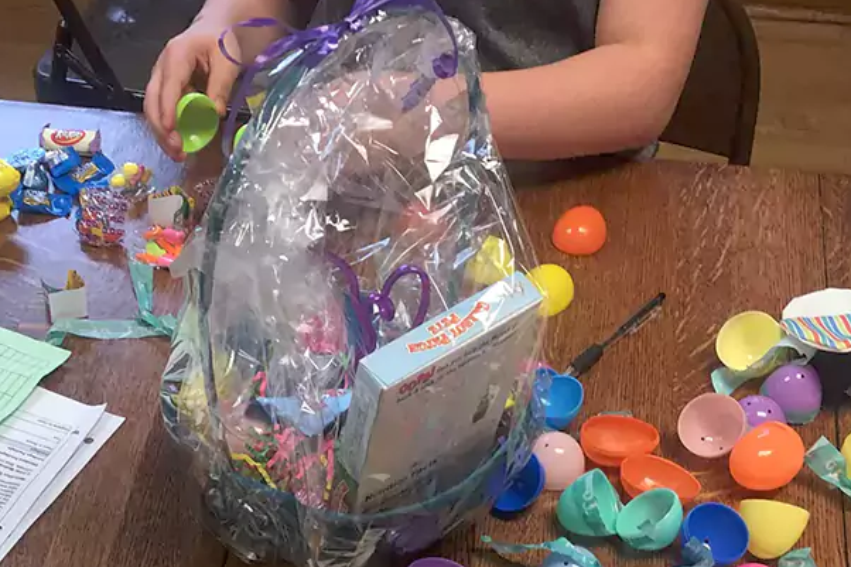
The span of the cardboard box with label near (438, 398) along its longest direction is 15 cm.
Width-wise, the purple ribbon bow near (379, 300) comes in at 5 cm.
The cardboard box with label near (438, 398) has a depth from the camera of 97 cm.
